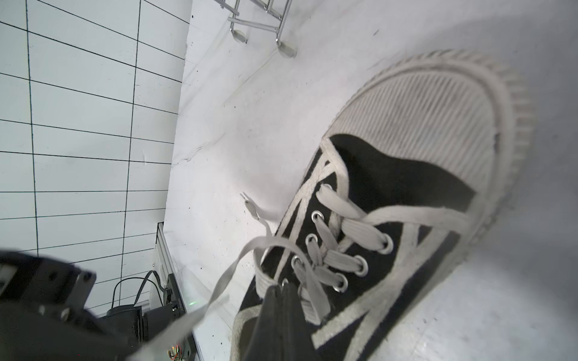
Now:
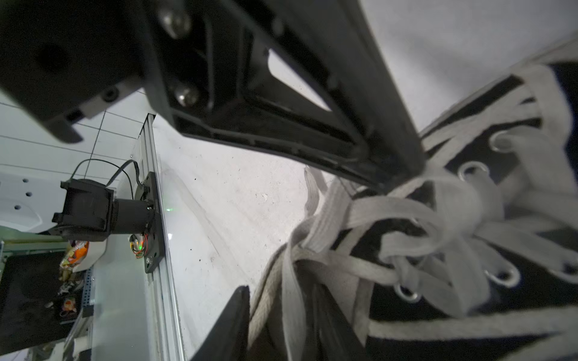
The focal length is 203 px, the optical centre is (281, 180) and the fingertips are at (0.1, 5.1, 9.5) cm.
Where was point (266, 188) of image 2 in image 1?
[247, 257]
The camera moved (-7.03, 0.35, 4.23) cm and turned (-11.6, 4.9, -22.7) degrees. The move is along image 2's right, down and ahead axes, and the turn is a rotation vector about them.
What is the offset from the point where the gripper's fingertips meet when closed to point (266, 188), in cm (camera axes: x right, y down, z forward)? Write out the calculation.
Match in image 1: (247, 257)
Lens distortion: small
Corrected for the turn = (247, 257) rotated by (11.6, -4.9, 22.7) degrees = (212, 193)
Parallax in x = 212 - 266 = -54 px
Pixels from centre = 212 - 281 = -69 px
Depth = (focal length * move right - pixels from centre * move ahead) / parallax = (203 * (-7.03) - (-69) * 4.23) / (-54) = (-1427.09 - (-291.87)) / (-54) = -1135.22 / (-54) = 21.0 cm
Right of the camera = (x - centre x) * depth / focal length = (266 - 281) * 21.0 / 203 = -1.6 cm
Down from the camera = (y - centre y) * depth / focal length = (188 - 180) * 21.0 / 203 = 0.8 cm
Offset = (right, down, depth) - fingertips = (-1.6, 0.8, 21.0) - (0.1, 5.1, 9.5) = (-1.7, -4.3, 11.5) cm
Would closing now pinch that exact spot? no
